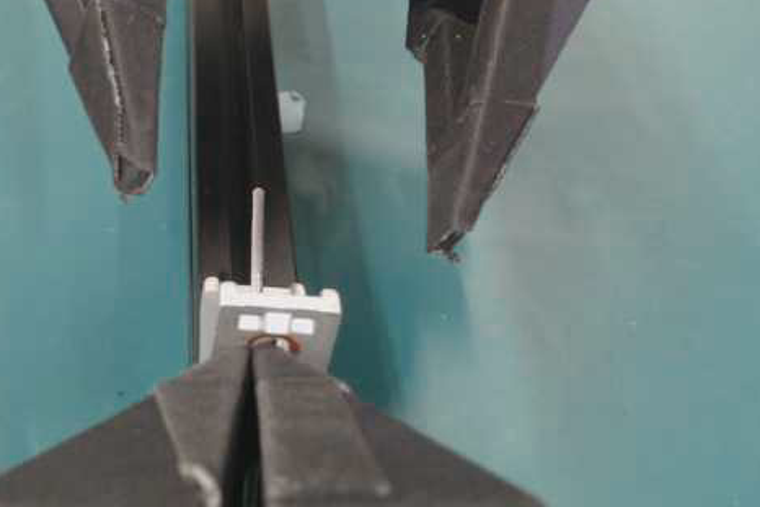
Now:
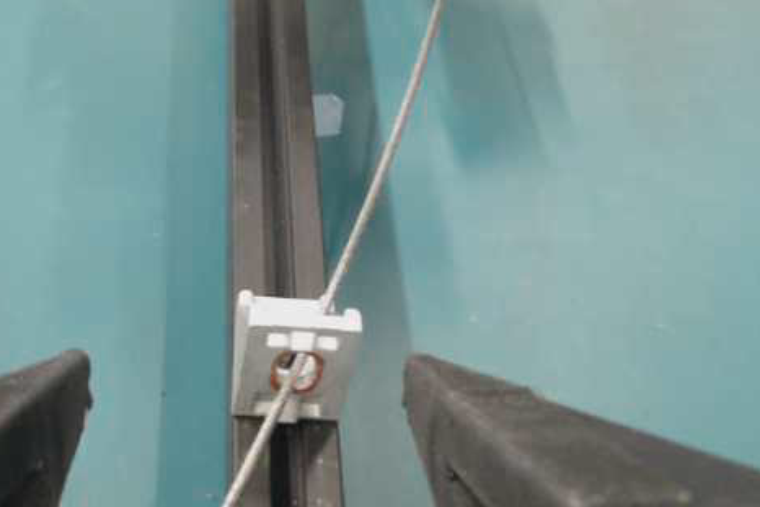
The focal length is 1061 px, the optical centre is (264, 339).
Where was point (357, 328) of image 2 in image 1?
[335, 309]
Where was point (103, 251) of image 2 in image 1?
[57, 246]
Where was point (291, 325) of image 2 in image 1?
[264, 305]
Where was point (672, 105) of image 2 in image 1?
[636, 107]
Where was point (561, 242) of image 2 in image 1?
[530, 240]
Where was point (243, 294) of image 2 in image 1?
[209, 281]
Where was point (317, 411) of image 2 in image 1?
hidden
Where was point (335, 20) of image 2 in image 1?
[295, 19]
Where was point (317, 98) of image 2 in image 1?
[280, 96]
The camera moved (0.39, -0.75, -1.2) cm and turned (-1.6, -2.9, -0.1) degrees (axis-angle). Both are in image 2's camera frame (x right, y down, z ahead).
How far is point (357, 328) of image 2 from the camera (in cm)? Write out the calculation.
Same point in image 1: (335, 309)
Lens distortion: small
Without the rotation = (335, 309) rotated by (1.6, 2.9, 0.1) degrees = (389, 279)
Disparity in y = 279 - 328 = -49 px
Pixels from centre = 279 - 339 = -60 px
Depth = (focal length × move down - pixels from centre × move ahead) / disparity = (1061 × (-0.75) - (-60) × (-1.2)) / (-49) = (-795.75 - 72) / (-49) = -867.75 / (-49) = 17.7 cm
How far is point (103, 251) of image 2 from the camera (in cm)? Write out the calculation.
Same point in image 1: (57, 246)
Lens distortion: small
Without the rotation = (57, 246) rotated by (1.6, 2.9, 0.1) degrees = (112, 217)
Disparity in y = 217 - 251 = -34 px
Pixels from centre = 217 - 339 = -122 px
Depth = (focal length × move down - pixels from centre × move ahead) / disparity = (1061 × (-0.75) - (-122) × (-1.2)) / (-34) = (-795.75 - 146.4) / (-34) = -942.15 / (-34) = 27.7 cm
